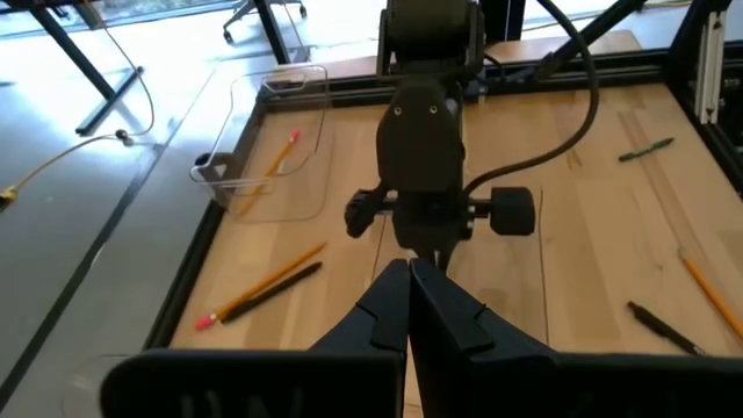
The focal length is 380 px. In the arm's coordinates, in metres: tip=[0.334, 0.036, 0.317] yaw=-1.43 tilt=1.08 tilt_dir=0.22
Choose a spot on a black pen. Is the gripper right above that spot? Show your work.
Black pen: at (648, 319)
Where the gripper would land: below the picture
Error right in the picture: about 0.233 m
Error up in the picture: about 0.118 m
Picture right, in the arm's axes = (cos(yaw), sin(yaw)) = (cos(-1.43), sin(-1.43)) = (0.140, -0.990)
Picture up, in the arm's axes = (-sin(yaw), cos(yaw)) = (0.990, 0.140)
Move = error right * picture right + error up * picture up = 0.233 * (0.140, -0.990) + 0.118 * (0.990, 0.140) = (0.149, -0.214) m
Target = tip + move = (0.334, 0.036) + (0.149, -0.214) = (0.483, -0.178) m
Distance to move = sqrt(0.149^2 + (-0.214)^2) = 0.261 m
Lined up (within 0.02 m)? 0.261 >= 0.02, so no
